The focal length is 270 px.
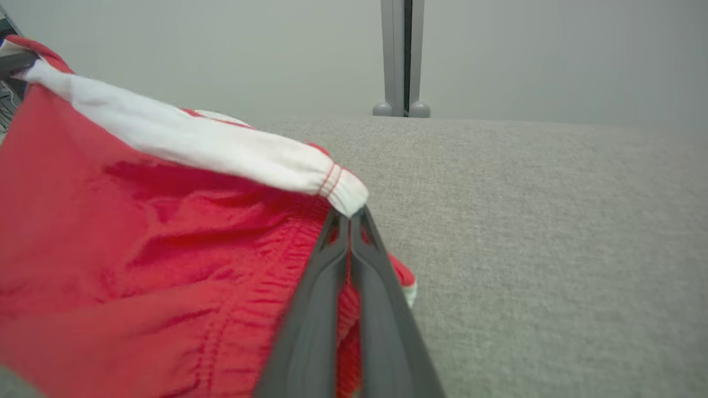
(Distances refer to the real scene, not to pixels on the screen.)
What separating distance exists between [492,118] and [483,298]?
458 millimetres

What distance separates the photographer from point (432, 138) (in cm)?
20.9

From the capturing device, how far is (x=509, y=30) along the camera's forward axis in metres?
0.391

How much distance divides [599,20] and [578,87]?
3.64 inches

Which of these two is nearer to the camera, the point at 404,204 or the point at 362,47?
the point at 404,204

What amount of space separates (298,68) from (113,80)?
1.715 feet

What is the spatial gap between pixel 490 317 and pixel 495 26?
0.448 meters

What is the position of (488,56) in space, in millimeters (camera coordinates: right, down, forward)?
(216, -219, 422)

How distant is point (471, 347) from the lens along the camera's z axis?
9.3cm

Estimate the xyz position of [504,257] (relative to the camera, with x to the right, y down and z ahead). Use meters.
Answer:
(0.068, 0.028, 0.118)

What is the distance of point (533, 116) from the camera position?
0.456 metres

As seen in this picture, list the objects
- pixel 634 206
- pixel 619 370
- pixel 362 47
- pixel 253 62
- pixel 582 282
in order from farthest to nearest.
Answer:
pixel 253 62 > pixel 362 47 > pixel 634 206 > pixel 582 282 > pixel 619 370

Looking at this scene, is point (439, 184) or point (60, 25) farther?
point (60, 25)

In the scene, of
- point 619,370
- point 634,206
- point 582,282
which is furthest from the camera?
point 634,206

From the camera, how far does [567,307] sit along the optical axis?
3.92 inches

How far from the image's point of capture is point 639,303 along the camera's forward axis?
0.319 feet

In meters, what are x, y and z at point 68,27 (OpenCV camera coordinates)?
(-0.660, -0.390, 0.592)

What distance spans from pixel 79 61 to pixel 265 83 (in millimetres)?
537

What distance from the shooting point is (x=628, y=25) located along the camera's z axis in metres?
0.342

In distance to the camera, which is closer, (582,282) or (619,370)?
(619,370)

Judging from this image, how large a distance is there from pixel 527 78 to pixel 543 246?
1.363 ft

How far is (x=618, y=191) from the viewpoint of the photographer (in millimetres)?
143

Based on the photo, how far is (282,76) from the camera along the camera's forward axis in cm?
53.3
